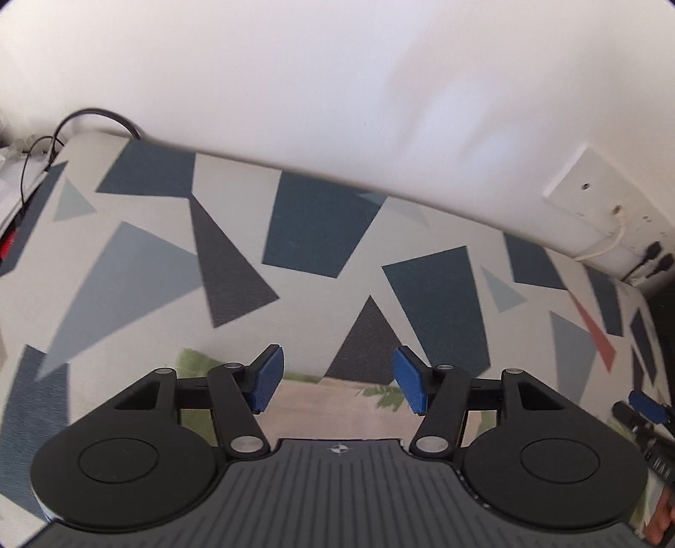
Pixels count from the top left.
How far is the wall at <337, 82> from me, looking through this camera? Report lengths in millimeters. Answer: 253 millimeters
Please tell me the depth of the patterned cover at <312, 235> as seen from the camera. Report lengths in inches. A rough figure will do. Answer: 11 inches
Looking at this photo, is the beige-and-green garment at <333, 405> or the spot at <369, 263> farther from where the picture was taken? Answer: the spot at <369, 263>
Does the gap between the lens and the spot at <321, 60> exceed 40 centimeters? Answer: no
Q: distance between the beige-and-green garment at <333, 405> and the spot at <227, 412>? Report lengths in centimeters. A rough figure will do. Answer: 14 centimeters
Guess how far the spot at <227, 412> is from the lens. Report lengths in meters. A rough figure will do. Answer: 0.07 meters
